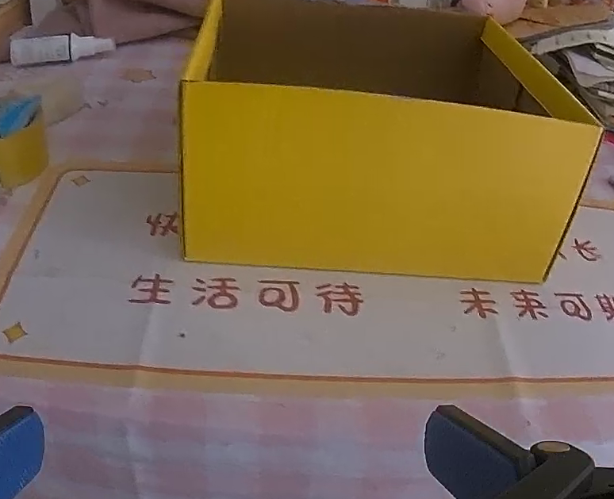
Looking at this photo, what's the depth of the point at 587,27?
660 millimeters from the camera.

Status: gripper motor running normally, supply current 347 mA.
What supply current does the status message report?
The reported supply current is 347 mA.

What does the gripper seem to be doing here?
Possibly handling or filling an open box

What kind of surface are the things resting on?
They are on a table covered with a printed tablecloth.

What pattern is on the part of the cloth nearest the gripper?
It has a pale pink and white checked pattern.

